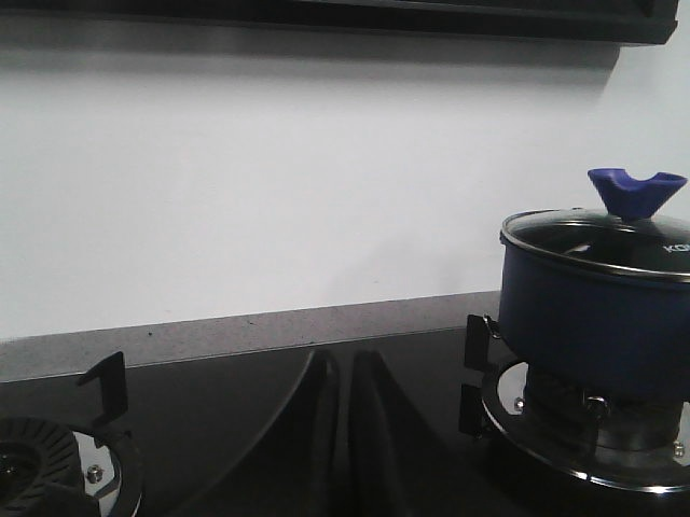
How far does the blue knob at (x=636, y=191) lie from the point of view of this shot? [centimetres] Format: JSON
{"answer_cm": 34.9}
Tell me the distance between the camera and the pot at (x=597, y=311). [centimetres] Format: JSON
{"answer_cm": 32.2}
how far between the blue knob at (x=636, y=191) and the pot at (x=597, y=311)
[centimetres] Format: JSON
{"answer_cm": 8.8}
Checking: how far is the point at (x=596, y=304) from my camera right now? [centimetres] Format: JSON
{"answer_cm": 32.0}
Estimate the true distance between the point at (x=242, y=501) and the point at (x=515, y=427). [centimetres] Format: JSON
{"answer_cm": 37.7}
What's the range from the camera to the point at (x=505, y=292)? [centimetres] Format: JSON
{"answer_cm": 39.3}
